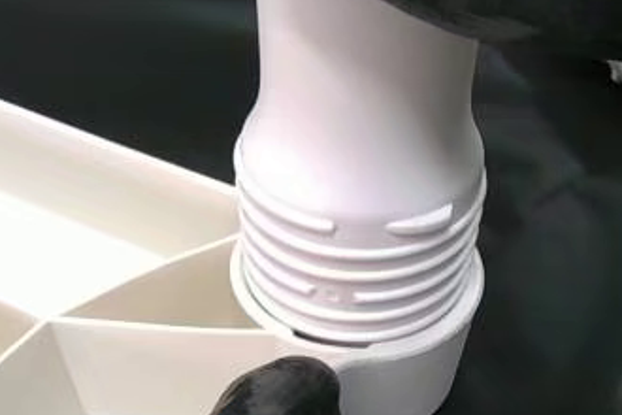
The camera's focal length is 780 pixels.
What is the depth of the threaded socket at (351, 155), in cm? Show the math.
Actual span ≈ 4.3 cm
Edge pixels: (234, 152), (483, 160)
Span in pixels = √((483 - 234)² + (160 - 152)²) = 249 px
Distance = focal length · actual span / span in pixels = 780 · 4.3 / 249 = 13.5 cm
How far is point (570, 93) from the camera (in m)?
0.308
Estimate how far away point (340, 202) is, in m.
0.125
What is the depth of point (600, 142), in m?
0.287
